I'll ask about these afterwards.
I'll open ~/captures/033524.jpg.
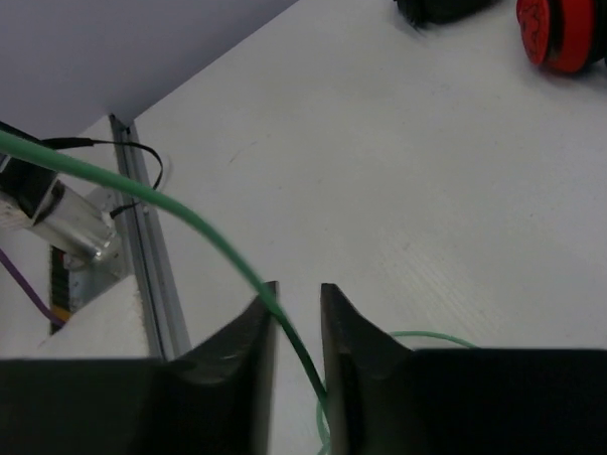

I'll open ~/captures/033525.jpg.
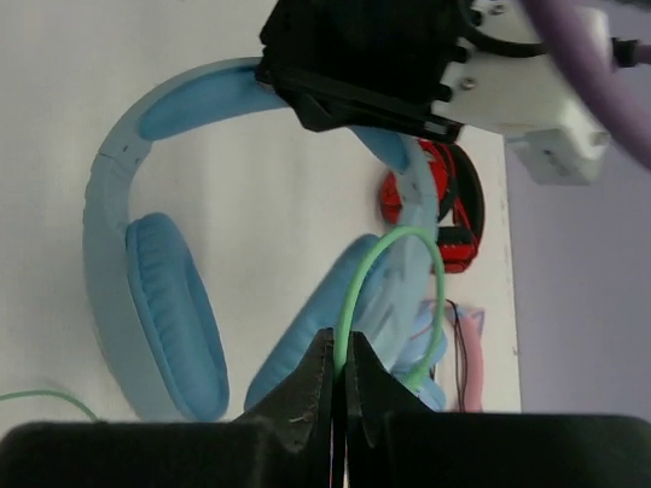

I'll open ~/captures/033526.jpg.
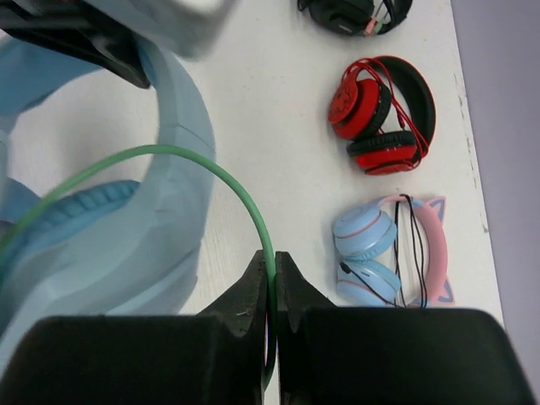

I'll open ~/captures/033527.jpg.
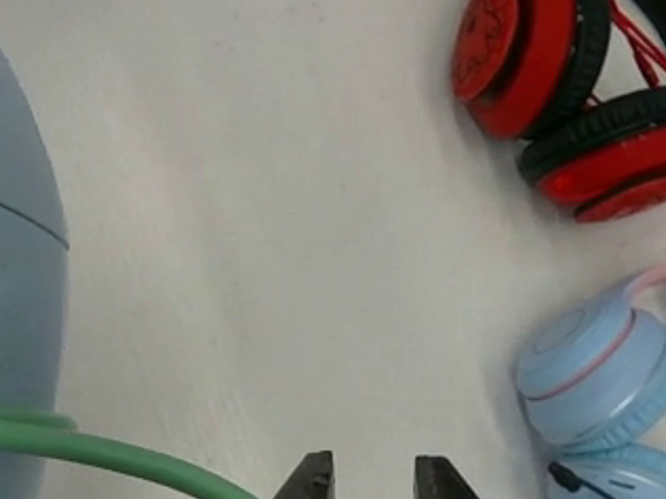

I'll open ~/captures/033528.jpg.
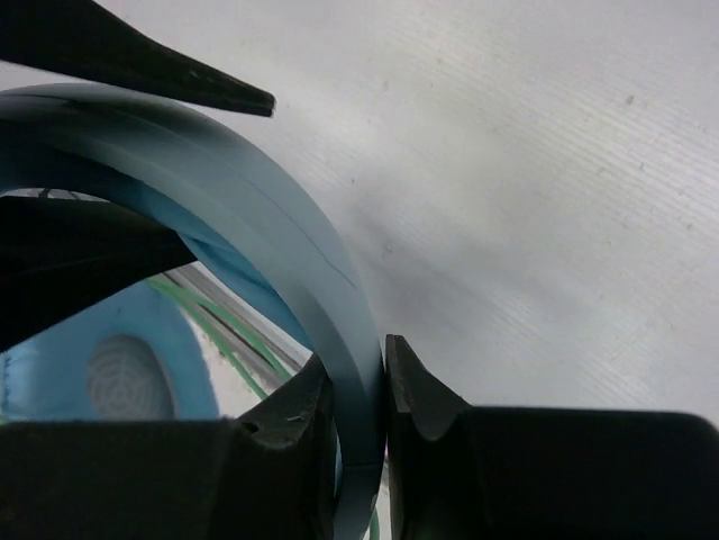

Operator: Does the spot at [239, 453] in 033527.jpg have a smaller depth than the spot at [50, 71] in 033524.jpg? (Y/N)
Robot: Y.
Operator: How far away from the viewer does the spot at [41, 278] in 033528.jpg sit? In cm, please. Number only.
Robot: 8
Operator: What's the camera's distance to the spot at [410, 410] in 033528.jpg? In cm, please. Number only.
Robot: 8
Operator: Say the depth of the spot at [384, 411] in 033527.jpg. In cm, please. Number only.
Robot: 41
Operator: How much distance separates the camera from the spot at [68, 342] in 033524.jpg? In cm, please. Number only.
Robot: 42
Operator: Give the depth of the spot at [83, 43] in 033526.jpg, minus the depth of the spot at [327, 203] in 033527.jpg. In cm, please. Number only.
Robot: -26
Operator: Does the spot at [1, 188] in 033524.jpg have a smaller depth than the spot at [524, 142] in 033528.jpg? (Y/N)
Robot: N.
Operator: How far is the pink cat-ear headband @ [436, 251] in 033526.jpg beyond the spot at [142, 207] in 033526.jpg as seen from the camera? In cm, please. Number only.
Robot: 39
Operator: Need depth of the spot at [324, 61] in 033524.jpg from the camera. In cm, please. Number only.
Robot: 52
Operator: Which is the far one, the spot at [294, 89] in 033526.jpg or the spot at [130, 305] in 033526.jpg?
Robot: spot at [294, 89] in 033526.jpg
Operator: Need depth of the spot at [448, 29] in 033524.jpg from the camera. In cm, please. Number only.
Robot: 45
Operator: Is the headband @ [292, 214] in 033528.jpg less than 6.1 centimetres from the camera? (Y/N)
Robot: N.
